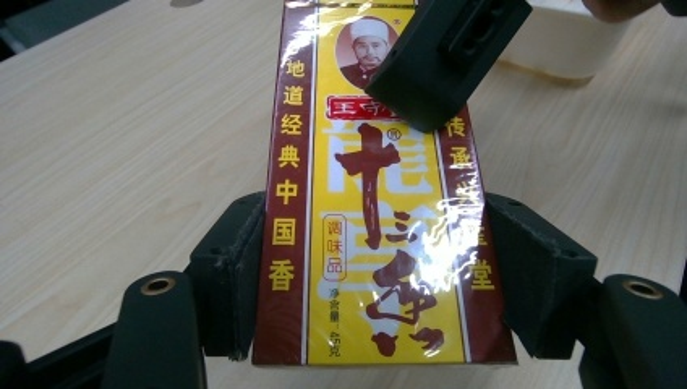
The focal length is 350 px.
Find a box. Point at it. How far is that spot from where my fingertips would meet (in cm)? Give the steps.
Where the fingertips would meet: pixel (373, 218), depth ≈ 11.4 cm
Box: pixel (379, 295), depth ≈ 7.4 cm
Ahead = object depth - fingertip depth = 7.4 - 11.4 = -4.0 cm
Right of the fingertips ≈ -0.2 cm
Down from the fingertips ≈ 1.4 cm
Total distance = sqrt(ahead^2 + right^2 + down^2) = sqrt((-4.0)^2 + (-0.2)^2 + 1.4^2) = 4.2 cm
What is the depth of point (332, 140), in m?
0.09
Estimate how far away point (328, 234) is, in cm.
7.9
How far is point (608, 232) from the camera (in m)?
0.18
